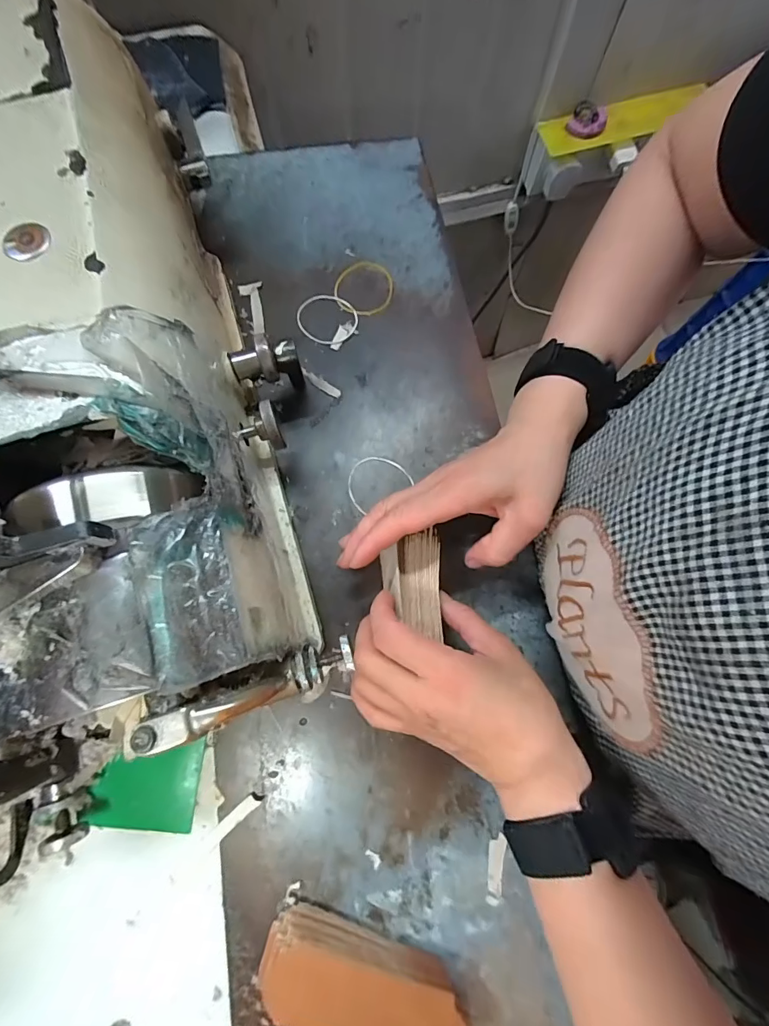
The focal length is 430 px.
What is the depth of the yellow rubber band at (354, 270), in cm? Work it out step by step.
Endpoints: (333, 288), (394, 288)
True span ~ 5.5 cm
Apparent span = 394 - 333 = 61 px
Depth = focal length * true span / apparent span = 430 * 5.5 / 61 = 38.8 cm
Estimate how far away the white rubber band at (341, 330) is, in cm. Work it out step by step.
Endpoints: (296, 322), (358, 322)
True span ~ 5.5 cm
Apparent span = 358 - 296 = 62 px
Depth = focal length * true span / apparent span = 430 * 5.5 / 62 = 38.1 cm
